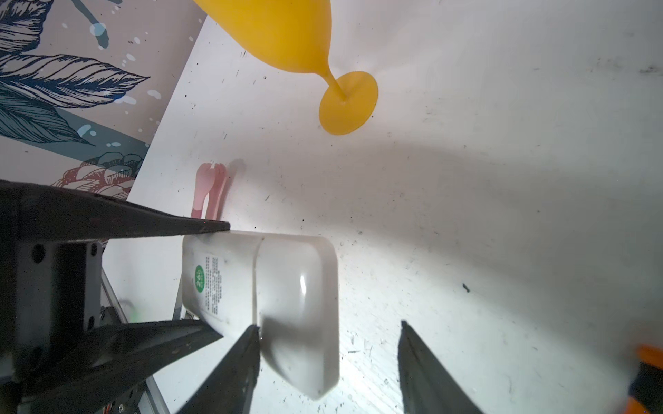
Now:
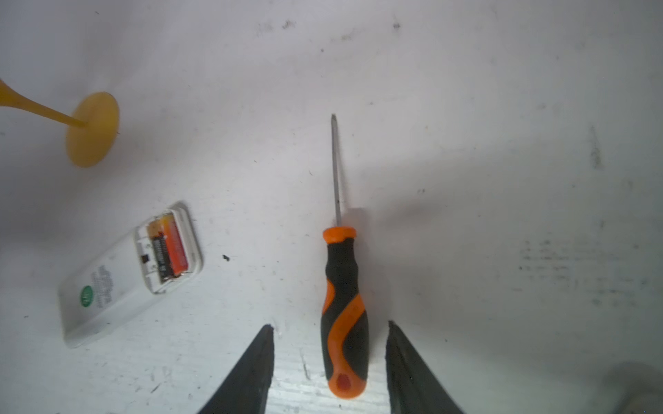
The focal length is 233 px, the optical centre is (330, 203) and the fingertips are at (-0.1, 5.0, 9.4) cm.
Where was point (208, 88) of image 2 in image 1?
[495, 109]
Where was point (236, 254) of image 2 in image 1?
[478, 290]
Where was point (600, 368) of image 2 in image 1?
out of view
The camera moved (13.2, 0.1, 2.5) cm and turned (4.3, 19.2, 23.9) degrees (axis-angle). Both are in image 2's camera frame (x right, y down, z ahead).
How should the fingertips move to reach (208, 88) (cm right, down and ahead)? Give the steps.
Same point in image 1: (495, 109)
Lens distortion: small
Corrected for the turn = (495, 109) rotated by (-4.3, -19.2, -23.9) degrees = (358, 104)
Shift in x = 358 - 208 = 150 px
Pixels from centre = 358 - 330 = 28 px
Depth = (focal length * move right - pixels from centre * move ahead) / shift = (233 * 13.2 - 28 * 2.5) / 150 = (3075.6 - 70) / 150 = 3005.6 / 150 = 20.0 cm
Right of the camera ≈ -10.4 cm
Down from the camera ≈ -9.3 cm
From the fingertips = (right, down, depth) - fingertips = (-10.4, -9.3, 20.0) - (-0.1, 5.0, 9.4) = (-10.3, -14.3, 10.6) cm
Would closing now pinch that exact spot? no
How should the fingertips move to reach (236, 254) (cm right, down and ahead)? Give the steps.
Same point in image 1: (478, 290)
Lens distortion: small
Corrected for the turn = (478, 290) rotated by (-4.3, -19.2, -23.9) degrees = (410, 251)
Shift in x = 410 - 236 = 174 px
Pixels from centre = 410 - 330 = 80 px
Depth = (focal length * move right - pixels from centre * move ahead) / shift = (233 * 13.2 - 80 * 2.5) / 174 = (3075.6 - 200) / 174 = 2875.6 / 174 = 16.5 cm
Right of the camera ≈ -6.7 cm
Down from the camera ≈ 3.4 cm
From the fingertips = (right, down, depth) - fingertips = (-6.7, 3.4, 16.5) - (-0.1, 5.0, 9.4) = (-6.6, -1.6, 7.1) cm
Would closing now pinch that exact spot? no
